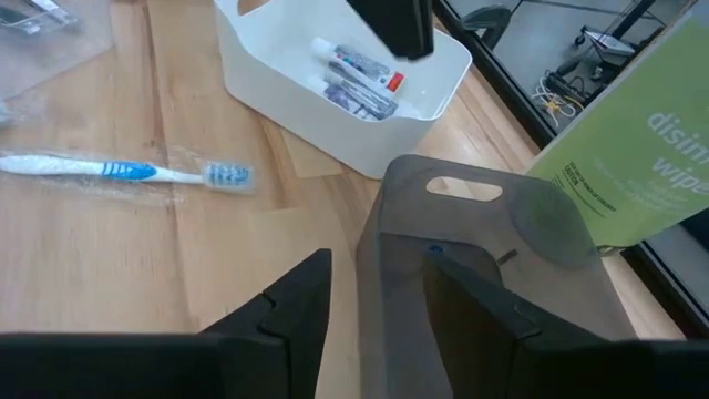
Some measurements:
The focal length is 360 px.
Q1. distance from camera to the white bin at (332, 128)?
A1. It's roughly 28.8 cm from the lens.

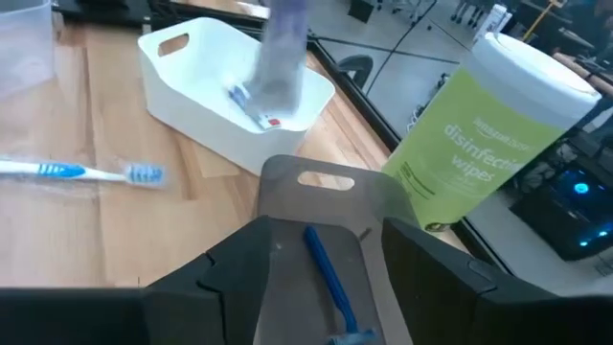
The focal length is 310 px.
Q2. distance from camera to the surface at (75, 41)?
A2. It's roughly 40.1 cm from the lens.

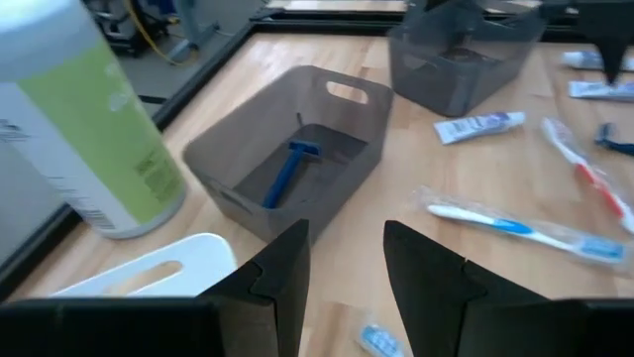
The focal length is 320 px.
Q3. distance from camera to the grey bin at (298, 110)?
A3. It's roughly 42.2 cm from the lens.

